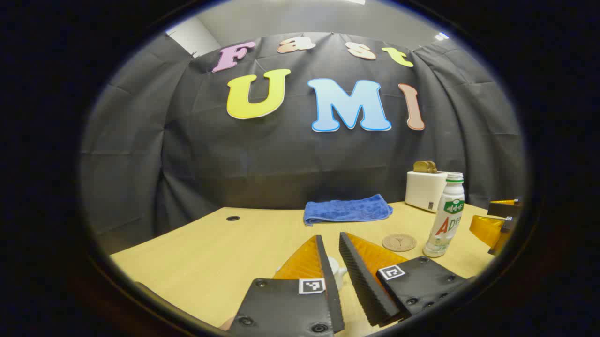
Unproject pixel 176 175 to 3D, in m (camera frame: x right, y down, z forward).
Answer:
(-0.734, 0.038, 0.652)

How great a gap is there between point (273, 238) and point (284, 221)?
145mm

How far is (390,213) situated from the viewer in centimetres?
47.2

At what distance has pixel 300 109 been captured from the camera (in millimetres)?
646

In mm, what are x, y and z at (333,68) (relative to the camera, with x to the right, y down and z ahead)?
(184, -646, 626)

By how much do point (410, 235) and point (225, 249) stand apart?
0.499 meters

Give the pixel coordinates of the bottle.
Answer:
(445, 219)

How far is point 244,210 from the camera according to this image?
26.76 inches

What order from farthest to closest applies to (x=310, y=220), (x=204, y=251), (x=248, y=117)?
(x=248, y=117), (x=310, y=220), (x=204, y=251)

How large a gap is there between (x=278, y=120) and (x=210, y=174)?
0.457 meters

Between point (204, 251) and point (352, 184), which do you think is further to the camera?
point (352, 184)

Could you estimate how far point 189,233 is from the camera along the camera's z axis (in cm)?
34.6

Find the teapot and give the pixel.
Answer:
(337, 269)

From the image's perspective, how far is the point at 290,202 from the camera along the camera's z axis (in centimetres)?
67.9

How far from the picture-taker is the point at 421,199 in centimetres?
44.7

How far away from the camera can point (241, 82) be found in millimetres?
662

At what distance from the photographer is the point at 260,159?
657 mm

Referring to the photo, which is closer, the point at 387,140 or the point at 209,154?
the point at 387,140

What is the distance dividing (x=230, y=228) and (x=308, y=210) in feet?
1.027
